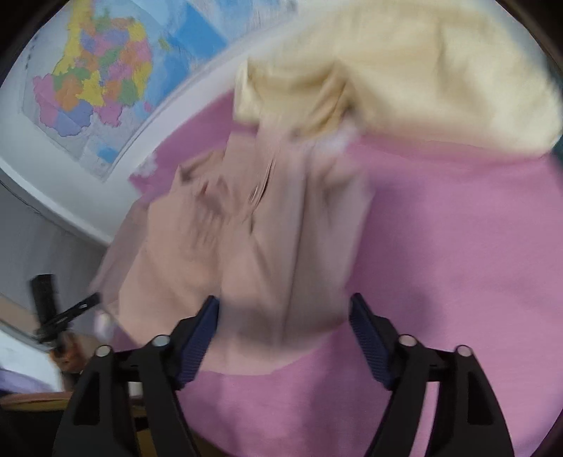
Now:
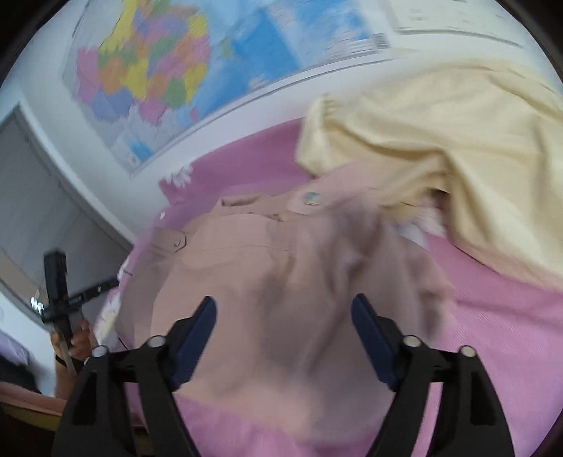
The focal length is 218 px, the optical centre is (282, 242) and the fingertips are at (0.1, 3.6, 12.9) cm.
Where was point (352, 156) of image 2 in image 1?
[274, 97]
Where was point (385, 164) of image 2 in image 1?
[303, 97]
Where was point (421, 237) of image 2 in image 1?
[344, 144]
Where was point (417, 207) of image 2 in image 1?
[337, 124]
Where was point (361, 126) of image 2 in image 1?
[278, 72]
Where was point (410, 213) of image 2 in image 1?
[331, 130]
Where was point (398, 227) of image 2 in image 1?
[324, 144]
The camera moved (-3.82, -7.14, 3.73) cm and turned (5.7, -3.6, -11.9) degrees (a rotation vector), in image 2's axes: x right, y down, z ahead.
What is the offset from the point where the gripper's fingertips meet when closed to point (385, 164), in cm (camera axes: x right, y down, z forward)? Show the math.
Match in image 1: (303, 97)
Lens distortion: too large to triangulate
Depth ≈ 20.2 cm
Right of the camera ≈ 11.0 cm
Down from the camera ≈ -8.3 cm
From the fingertips = (right, down, depth) − fingertips = (11.0, -8.3, 20.2) − (0.1, 3.6, 12.9) = (10.9, -11.9, 7.3) cm
Would the fingertips close on that exact spot? no
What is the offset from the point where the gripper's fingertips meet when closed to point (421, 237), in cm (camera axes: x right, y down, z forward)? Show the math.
Match in image 1: (344, 144)
Lens distortion: too large to triangulate
Depth ≈ 19.5 cm
Right of the camera ≈ 14.7 cm
Down from the camera ≈ -0.5 cm
From the fingertips = (right, down, depth) − fingertips = (14.7, -0.5, 19.5) − (0.1, 3.6, 12.9) = (14.6, -4.1, 6.6) cm
Would the fingertips close on that exact spot? no
